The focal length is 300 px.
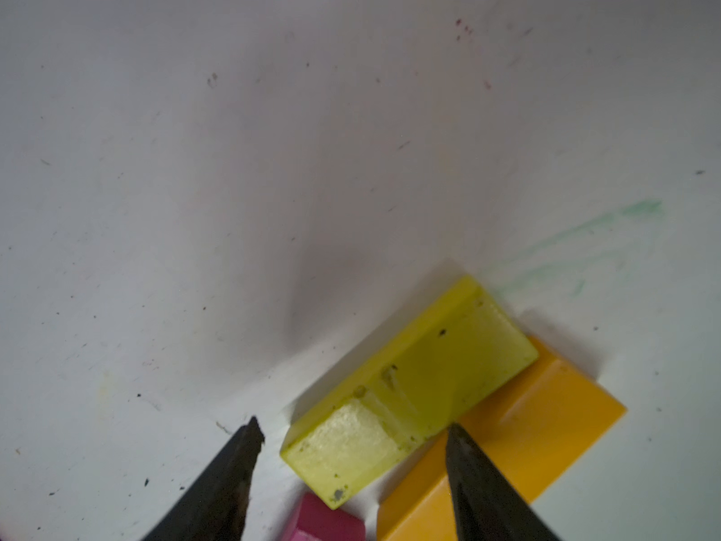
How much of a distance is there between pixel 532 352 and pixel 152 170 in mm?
136

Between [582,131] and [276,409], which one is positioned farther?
[276,409]

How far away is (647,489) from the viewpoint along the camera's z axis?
116 mm

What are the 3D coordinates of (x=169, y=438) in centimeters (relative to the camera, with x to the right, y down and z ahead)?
(-8.1, 6.7, 12.4)

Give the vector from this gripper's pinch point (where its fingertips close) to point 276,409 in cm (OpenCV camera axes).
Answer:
(-2.9, 0.2, 2.5)

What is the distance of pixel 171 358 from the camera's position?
0.382ft

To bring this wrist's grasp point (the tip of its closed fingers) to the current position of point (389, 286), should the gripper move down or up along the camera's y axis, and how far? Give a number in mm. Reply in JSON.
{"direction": "up", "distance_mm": 45}

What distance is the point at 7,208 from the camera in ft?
0.351

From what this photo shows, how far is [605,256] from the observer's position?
0.101 m

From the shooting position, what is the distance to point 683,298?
0.101m

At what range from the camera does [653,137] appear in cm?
9.3

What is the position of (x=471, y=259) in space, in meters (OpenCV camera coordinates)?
(0.036, -0.004, 0.103)

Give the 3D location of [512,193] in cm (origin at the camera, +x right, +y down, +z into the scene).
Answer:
(4.7, -2.2, 9.8)

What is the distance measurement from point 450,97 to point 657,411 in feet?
0.394

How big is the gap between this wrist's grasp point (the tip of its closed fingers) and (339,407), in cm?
1.0

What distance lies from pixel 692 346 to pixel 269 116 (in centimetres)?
15.3

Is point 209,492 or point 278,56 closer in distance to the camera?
point 209,492

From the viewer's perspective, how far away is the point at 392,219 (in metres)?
0.102

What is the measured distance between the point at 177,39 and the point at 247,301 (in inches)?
3.28

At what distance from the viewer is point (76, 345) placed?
117 millimetres

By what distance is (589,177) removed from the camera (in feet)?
0.315

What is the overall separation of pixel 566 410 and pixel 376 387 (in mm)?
58

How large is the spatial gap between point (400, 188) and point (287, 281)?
0.162 ft

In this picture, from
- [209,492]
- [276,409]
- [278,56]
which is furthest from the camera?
[276,409]

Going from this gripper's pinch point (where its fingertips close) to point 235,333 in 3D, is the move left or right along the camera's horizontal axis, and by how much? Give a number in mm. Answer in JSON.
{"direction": "left", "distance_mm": 43}

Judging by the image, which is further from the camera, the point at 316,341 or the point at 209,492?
the point at 316,341

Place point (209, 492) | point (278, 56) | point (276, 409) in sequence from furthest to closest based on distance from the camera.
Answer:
point (276, 409) > point (278, 56) > point (209, 492)
